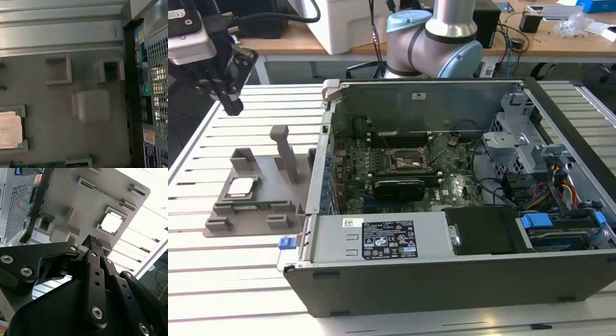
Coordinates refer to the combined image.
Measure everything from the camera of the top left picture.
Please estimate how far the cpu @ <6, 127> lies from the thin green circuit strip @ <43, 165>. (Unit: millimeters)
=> approx. 72 mm
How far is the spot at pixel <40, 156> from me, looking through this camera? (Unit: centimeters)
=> approx. 35.6 cm
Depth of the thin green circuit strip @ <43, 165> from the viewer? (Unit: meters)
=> approx. 0.349 m
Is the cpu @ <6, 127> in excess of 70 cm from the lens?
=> no
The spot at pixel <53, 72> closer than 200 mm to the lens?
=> no
